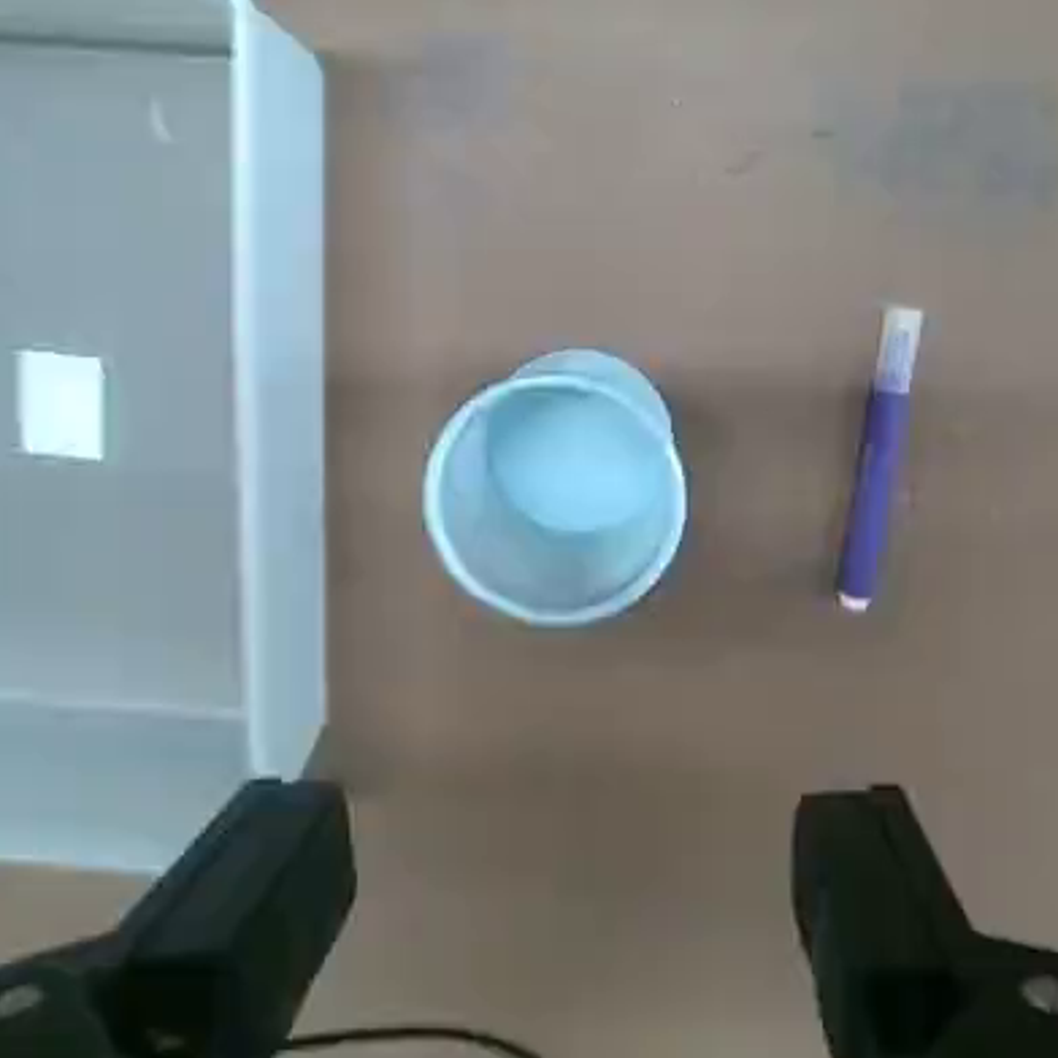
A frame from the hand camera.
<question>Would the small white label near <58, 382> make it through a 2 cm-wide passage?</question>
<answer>no</answer>
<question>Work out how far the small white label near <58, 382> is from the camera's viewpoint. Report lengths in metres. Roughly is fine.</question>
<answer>Estimated at 0.45 m.</answer>
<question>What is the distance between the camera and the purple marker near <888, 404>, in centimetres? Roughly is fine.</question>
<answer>About 44 cm.</answer>
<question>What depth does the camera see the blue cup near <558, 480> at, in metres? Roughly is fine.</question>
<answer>About 0.45 m.</answer>
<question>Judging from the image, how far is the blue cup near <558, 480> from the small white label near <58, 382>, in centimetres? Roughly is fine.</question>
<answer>About 22 cm apart.</answer>
